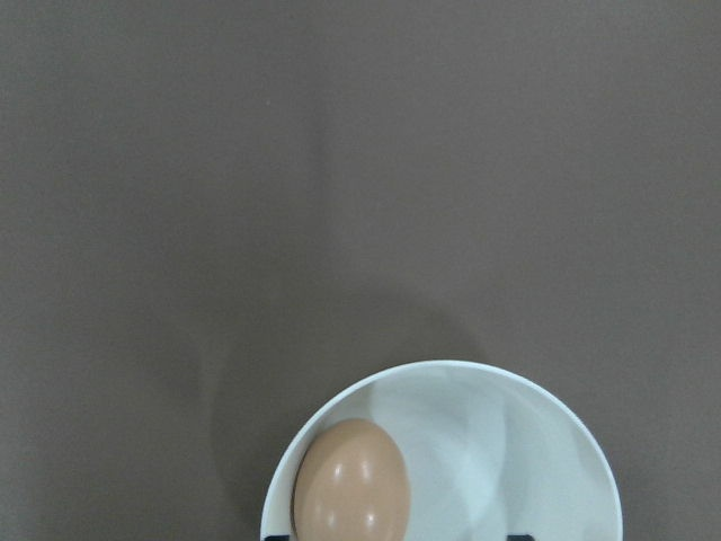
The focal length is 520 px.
How far off is pixel (153, 358) from whoever took this picture (millimetres)? 214
What is the distance between the camera and pixel (26, 406) (millimetres)? 214
distance camera pixel (505, 88)
Measure in millimetres. 210
